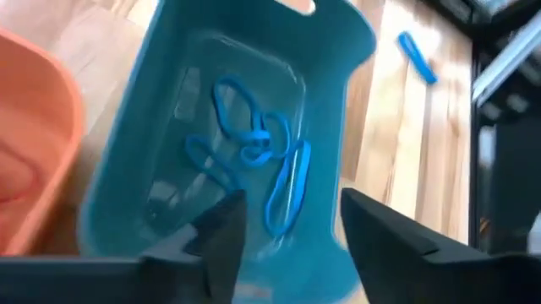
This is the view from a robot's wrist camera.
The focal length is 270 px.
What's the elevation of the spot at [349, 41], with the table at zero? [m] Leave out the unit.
0.06

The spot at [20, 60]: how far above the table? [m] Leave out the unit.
0.06

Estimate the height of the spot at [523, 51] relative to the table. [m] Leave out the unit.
0.05

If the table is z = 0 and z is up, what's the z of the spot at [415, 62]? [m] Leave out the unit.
0.00

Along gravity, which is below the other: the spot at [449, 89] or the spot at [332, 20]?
spot at [449, 89]

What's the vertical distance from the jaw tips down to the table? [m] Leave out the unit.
0.11

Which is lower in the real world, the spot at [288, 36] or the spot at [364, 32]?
spot at [288, 36]

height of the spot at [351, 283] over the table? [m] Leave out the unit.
0.08

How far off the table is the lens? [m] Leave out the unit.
0.21

